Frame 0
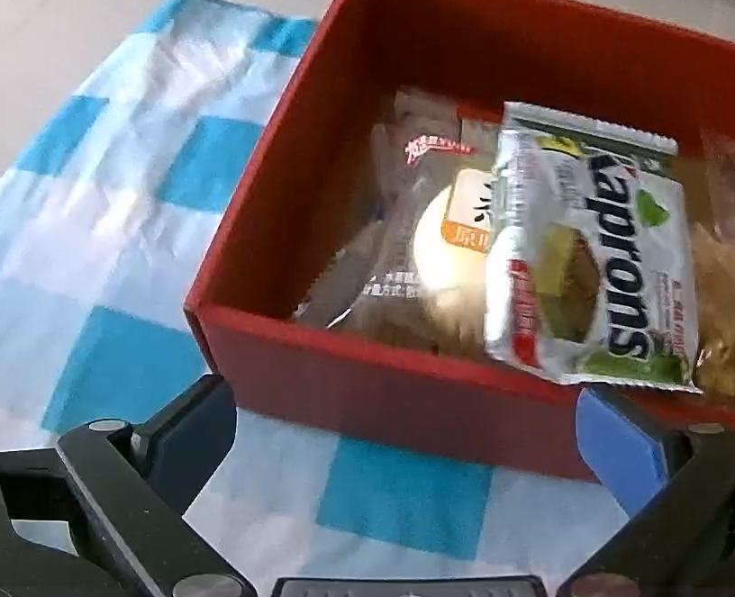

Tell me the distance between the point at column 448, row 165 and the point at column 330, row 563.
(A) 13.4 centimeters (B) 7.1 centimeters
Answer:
A
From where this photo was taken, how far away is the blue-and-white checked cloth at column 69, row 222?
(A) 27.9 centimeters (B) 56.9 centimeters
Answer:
A
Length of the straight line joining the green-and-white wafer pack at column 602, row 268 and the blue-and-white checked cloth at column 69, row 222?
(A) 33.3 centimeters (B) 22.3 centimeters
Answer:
B
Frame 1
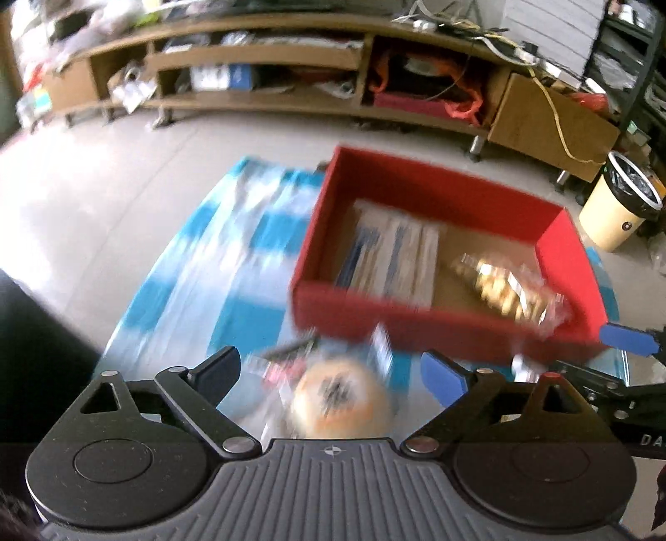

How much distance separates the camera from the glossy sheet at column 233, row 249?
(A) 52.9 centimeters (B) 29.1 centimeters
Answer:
B
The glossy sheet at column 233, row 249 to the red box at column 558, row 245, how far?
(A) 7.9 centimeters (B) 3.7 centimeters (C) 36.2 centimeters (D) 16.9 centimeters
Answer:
C
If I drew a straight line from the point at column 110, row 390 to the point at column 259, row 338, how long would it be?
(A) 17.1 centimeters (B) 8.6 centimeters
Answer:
A
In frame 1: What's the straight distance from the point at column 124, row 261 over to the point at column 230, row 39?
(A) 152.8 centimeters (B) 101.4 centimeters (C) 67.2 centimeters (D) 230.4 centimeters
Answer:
C
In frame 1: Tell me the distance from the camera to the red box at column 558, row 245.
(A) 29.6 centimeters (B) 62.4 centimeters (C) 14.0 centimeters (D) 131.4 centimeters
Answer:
A
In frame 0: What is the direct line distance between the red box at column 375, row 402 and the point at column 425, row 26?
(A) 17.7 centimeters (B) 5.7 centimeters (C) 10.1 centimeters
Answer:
A
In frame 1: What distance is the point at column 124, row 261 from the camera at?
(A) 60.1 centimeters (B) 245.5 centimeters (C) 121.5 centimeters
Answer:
A
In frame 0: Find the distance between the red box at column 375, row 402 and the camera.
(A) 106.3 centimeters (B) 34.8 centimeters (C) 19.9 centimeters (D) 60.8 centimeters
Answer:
C
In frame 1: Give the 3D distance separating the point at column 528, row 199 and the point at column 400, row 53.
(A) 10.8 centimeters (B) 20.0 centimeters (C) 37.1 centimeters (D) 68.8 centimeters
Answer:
D
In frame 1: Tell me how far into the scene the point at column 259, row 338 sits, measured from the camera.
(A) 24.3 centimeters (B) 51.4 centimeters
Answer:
A
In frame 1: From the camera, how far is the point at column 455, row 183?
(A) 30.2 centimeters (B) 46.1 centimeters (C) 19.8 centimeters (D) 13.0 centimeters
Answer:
A
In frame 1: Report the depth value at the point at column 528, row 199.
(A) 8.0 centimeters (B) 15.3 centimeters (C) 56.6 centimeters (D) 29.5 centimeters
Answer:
D
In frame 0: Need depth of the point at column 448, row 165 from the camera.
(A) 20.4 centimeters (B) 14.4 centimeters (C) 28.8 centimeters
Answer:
A
